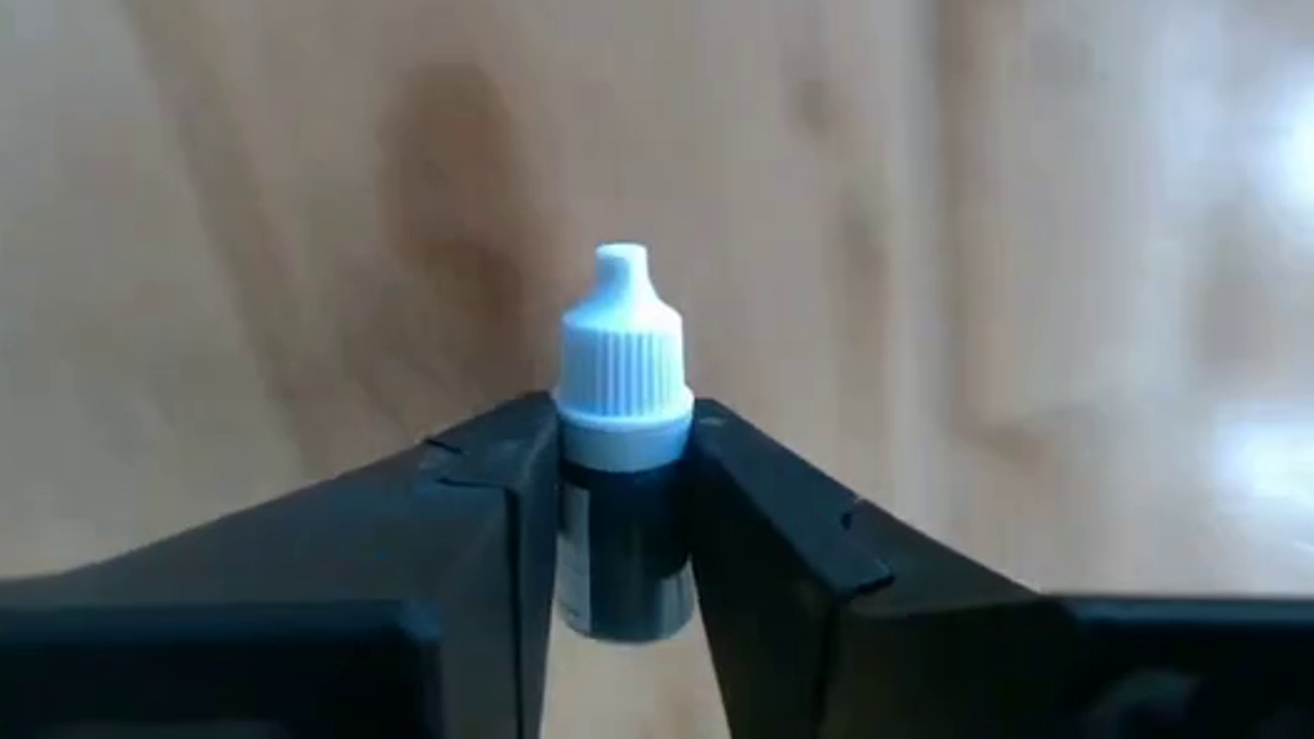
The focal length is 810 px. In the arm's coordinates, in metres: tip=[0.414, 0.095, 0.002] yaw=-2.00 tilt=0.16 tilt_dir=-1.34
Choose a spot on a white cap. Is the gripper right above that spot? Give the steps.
White cap: pixel (625, 350)
Where the gripper would land: (628, 430)
Error right in the image ≈ -0.003 m
Error up in the image ≈ 0.017 m
Image right, in the arm's axes = (cos(yaw), sin(yaw)) = (cos(-2.00), sin(-2.00)) = (-0.416, -0.909)
Image up, in the arm's axes = (-sin(yaw), cos(yaw)) = (0.909, -0.416)
Move = error right · image right + error up · image up = -0.003 · (-0.416, -0.909) + 0.017 · (0.909, -0.416) = (0.017, -0.004) m
Target = tip + move = (0.414, 0.095) + (0.017, -0.004) = (0.431, 0.091) m
Length of the move = √(0.017² + (-0.004)²) = 0.017 m
Lined up (within 0.02 m)? 0.017 < 0.02, so yes
